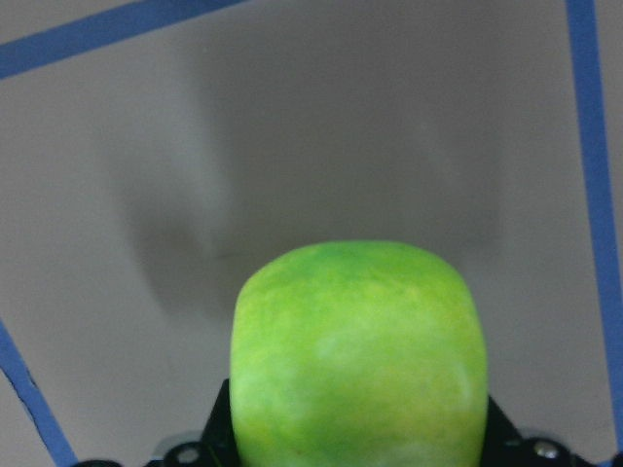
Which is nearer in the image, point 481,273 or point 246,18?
point 246,18

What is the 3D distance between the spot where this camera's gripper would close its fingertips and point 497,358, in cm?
8.1

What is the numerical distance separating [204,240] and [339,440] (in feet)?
0.303

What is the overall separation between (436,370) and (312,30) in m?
0.120

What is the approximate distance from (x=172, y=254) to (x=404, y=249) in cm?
9.0

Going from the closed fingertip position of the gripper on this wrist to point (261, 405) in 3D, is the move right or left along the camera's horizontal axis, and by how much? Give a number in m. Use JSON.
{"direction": "left", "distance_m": 0.027}

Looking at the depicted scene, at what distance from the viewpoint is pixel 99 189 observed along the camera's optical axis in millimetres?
169

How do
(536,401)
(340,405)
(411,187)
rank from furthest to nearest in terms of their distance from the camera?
(536,401) → (411,187) → (340,405)

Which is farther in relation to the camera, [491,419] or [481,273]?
[481,273]

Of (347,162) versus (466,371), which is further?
(347,162)

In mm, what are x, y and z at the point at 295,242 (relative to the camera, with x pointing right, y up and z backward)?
(-7, -3, -181)

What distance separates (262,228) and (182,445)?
0.088m

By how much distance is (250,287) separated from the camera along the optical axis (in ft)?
0.483

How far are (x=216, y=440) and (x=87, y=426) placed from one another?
0.114 metres

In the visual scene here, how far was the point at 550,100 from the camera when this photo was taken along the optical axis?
17.1 centimetres

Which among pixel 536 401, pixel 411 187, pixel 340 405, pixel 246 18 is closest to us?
pixel 340 405

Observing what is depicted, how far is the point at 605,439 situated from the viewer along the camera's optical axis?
0.218 metres

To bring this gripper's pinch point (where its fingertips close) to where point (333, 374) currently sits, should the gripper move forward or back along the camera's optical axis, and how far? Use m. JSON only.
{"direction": "back", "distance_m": 0.037}

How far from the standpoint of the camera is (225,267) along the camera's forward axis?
0.181 m

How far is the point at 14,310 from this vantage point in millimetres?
180

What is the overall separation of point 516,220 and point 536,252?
18 mm

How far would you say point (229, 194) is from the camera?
174mm

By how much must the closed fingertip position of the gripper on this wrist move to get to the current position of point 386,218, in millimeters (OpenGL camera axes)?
(17, 64, -20)

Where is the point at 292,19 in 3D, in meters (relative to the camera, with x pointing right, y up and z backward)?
(-0.008, 0.075, -0.158)

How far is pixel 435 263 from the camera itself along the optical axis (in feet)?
0.495

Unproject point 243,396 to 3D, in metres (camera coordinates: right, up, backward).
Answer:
(-0.020, -0.046, -0.130)

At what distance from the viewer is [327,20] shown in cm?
15.9
